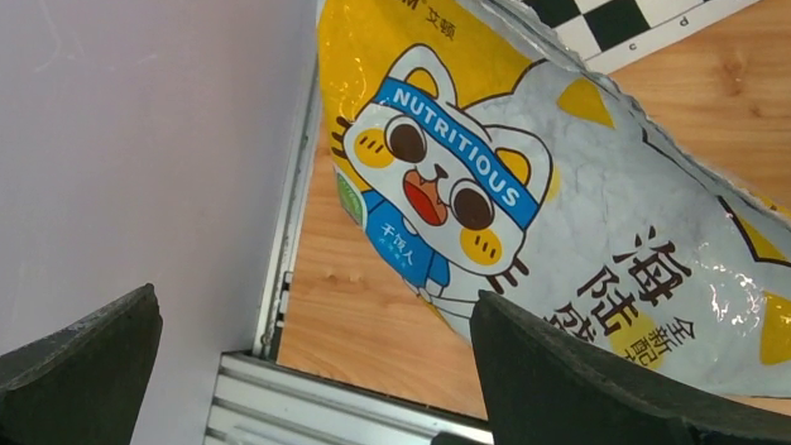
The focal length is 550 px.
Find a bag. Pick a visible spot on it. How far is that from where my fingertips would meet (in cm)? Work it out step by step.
Where the fingertips would meet: at (314, 296), depth ≈ 14.9 cm
Bag: at (523, 194), depth ≈ 23.7 cm
Ahead = object depth − fingertip depth = 23.7 − 14.9 = 8.8 cm
Right of the fingertips ≈ 9.0 cm
Down from the fingertips ≈ -3.4 cm
Distance = √(ahead² + right² + down²) = √(8.8² + 9.0² + (-3.4)²) = 13.0 cm
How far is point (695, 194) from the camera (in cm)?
17.4
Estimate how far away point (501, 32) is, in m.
0.201
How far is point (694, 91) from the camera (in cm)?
39.9
